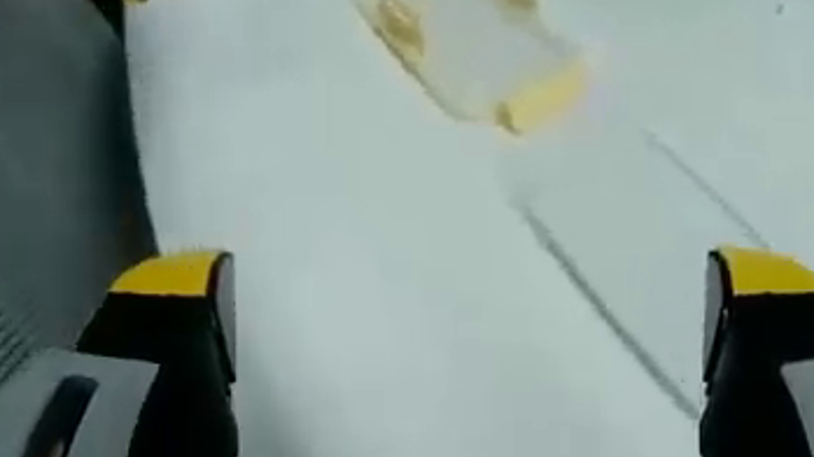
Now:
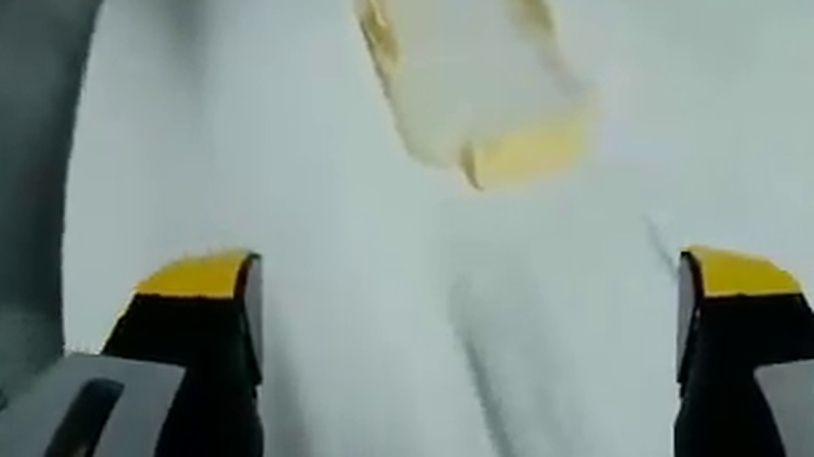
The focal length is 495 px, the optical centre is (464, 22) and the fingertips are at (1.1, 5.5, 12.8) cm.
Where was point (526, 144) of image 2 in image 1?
[541, 95]
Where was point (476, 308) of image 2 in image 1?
[544, 219]
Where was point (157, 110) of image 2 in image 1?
[211, 114]
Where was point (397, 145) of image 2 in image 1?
[437, 112]
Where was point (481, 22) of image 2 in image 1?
[476, 12]
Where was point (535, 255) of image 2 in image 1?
[575, 172]
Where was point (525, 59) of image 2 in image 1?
[520, 34]
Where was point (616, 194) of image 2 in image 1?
[622, 121]
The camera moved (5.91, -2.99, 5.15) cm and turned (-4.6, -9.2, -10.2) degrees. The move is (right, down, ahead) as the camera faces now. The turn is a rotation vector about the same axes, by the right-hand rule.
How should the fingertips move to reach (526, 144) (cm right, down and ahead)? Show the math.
Match in image 1: (541, 95)
Lens distortion: small
With the camera's turn undone = (541, 95) rotated by (4.6, 9.2, 10.2) degrees = (612, 77)
Parallax in x = 612 - 526 = 86 px
Pixels from centre = 612 - 464 = 148 px
Depth = (focal length * move right - pixels from centre * move ahead) / parallax = (495 * 5.91 - 148 * 5.15) / 86 = (2925.45 - 762.2) / 86 = 2163.25 / 86 = 25.2 cm
Right of the camera: about 3.2 cm
Down from the camera: about 6.4 cm
From the fingertips = (right, down, depth) - fingertips = (3.2, 6.4, 25.2) - (1.1, 5.5, 12.8) = (2.1, 0.9, 12.4) cm
Between the fingers? no
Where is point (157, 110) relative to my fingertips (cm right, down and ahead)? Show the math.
Match in image 1: (211, 114)
Lens distortion: too large to triangulate
Depth: about 22.4 cm
Right of the camera: about -16.4 cm
Down from the camera: about 4.7 cm
From the fingertips = (right, down, depth) - fingertips = (-16.4, 4.7, 22.4) - (1.1, 5.5, 12.8) = (-17.5, -0.8, 9.6) cm
Between the fingers? no
